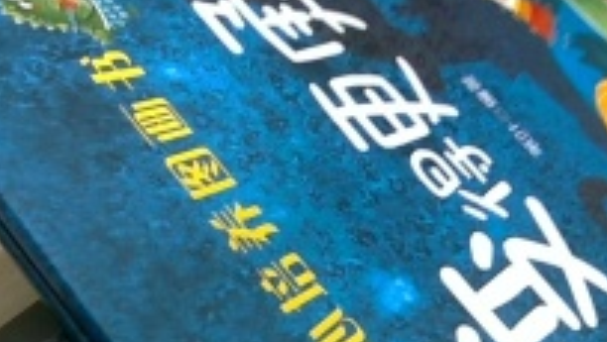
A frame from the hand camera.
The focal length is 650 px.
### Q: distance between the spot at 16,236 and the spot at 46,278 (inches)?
Around 0.2 inches, point to point.

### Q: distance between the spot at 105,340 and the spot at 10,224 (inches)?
Around 0.6 inches, point to point.

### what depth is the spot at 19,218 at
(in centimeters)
Roughly 7.0 centimeters.

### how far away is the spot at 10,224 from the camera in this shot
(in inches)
Roughly 2.8 inches from the viewpoint.

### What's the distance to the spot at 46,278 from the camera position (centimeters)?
The spot at 46,278 sits about 6.8 centimeters away.

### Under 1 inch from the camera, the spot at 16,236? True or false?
False

